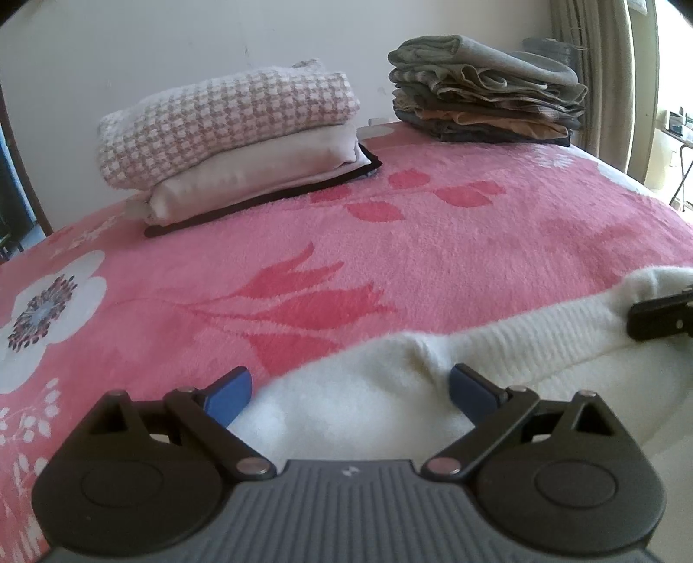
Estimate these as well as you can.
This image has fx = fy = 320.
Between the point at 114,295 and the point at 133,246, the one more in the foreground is the point at 114,295.
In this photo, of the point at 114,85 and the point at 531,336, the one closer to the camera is the point at 531,336.
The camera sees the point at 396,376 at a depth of 14.4 centimetres.
